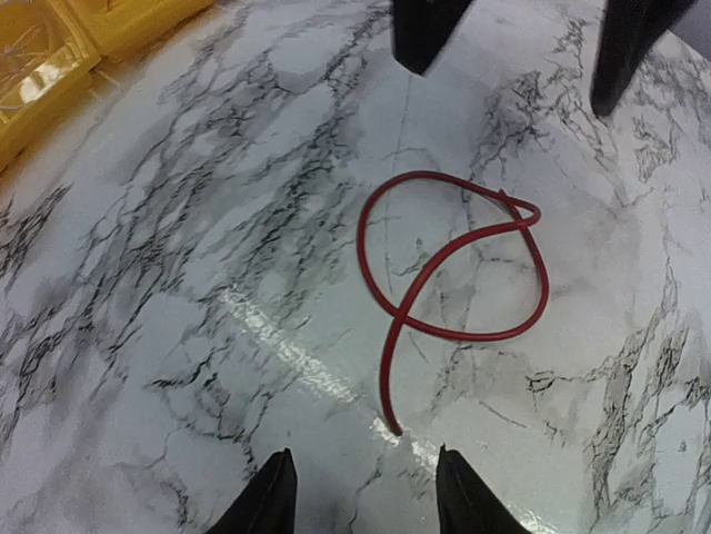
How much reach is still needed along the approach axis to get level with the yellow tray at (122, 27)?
The fingertips would draw level with the yellow tray at (122, 27) after a forward move of 16.8 cm.
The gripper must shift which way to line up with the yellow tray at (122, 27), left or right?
The lateral correction needed for the yellow tray at (122, 27) is to the left.
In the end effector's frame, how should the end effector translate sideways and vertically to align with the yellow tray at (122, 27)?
To line the gripper up with the yellow tray at (122, 27) in its own frame, it should move 16.2 cm left and 16.3 cm up.
